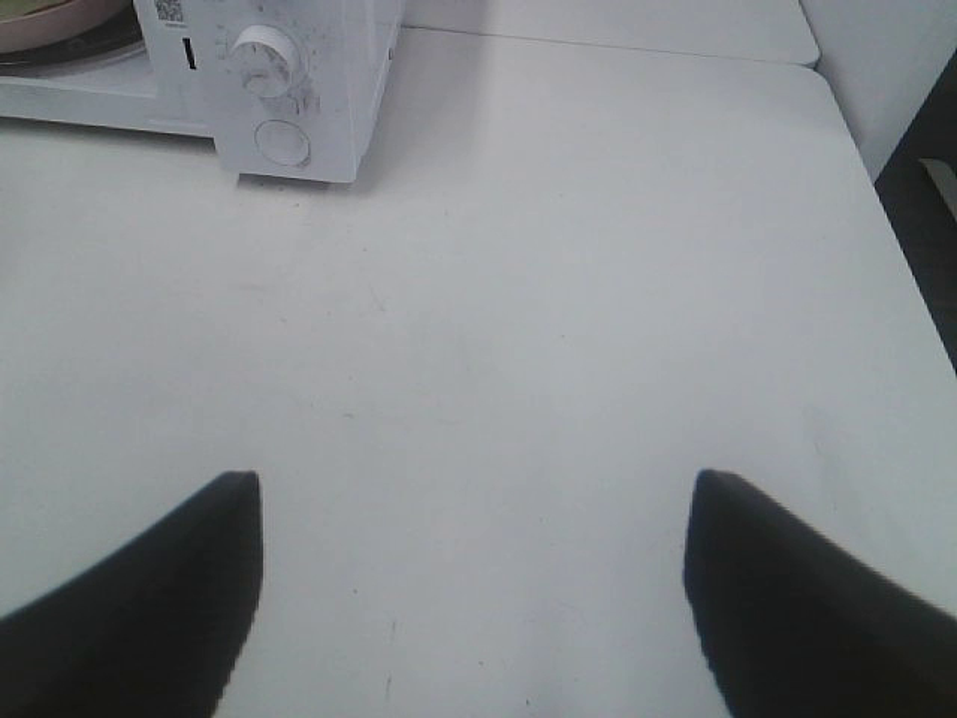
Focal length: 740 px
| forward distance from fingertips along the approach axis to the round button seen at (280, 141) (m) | 0.406 |
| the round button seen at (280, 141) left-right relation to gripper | left |
